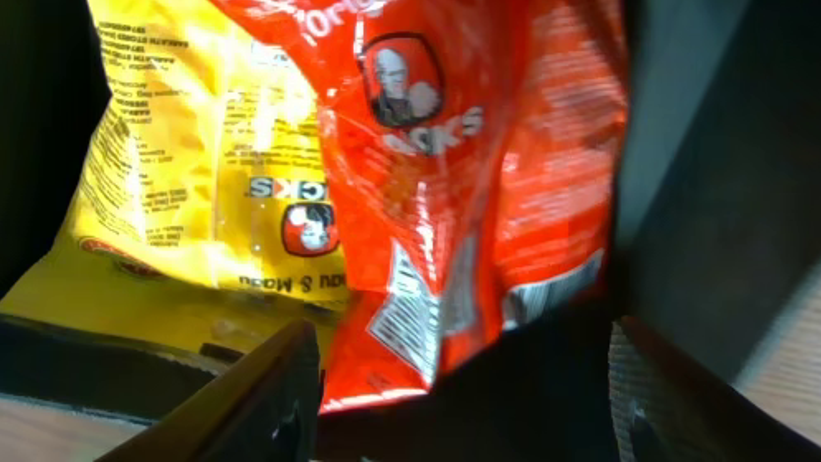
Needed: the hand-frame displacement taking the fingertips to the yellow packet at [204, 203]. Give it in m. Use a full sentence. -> Along the gripper's own axes, the yellow packet at [204, 203] is offset from the fingertips by 0.07m to the left, 0.00m up and 0.05m forward.
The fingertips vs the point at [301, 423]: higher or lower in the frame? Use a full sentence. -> The fingertips are higher in the frame.
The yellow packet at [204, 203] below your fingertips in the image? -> No.
